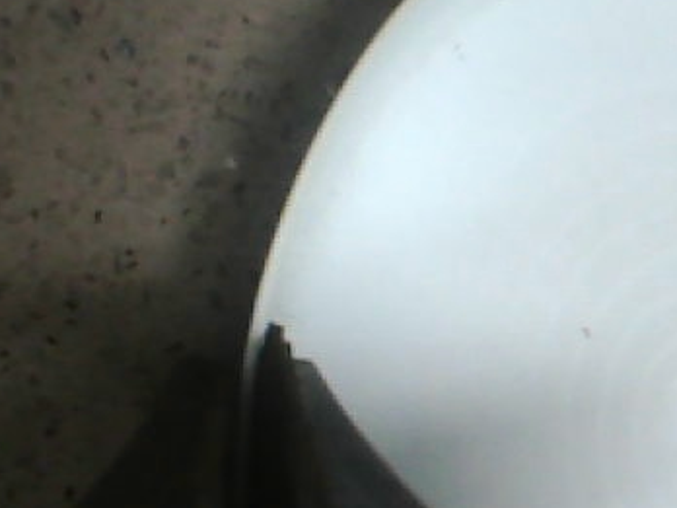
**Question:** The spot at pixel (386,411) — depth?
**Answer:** about 14.6 cm

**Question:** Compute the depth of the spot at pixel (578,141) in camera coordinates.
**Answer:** about 16.3 cm

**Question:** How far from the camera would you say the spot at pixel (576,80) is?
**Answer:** about 16.2 cm

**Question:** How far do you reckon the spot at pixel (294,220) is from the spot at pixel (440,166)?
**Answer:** about 2.7 cm

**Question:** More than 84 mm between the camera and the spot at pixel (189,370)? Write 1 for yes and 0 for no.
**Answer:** 1

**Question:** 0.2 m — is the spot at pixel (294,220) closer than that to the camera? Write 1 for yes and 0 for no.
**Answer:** 1

